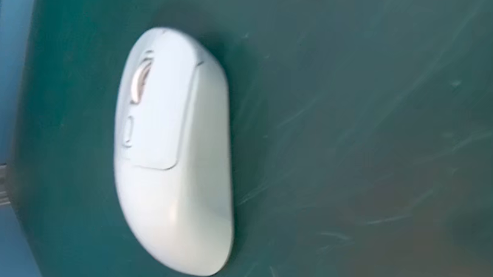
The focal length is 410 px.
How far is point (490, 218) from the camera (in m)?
0.115
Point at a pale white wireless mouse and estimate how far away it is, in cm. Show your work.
Pixel: (172, 153)
Edges: (167, 29), (176, 269)
Span in pixels = sqrt((176 - 167)^2 + (269 - 29)^2) = 240 px
Real span: about 10.2 cm
Depth = focal length * real span / span in pixels = 410 * 10.2 / 240 = 17.4 cm
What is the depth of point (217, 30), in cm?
17.4
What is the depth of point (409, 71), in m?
0.121
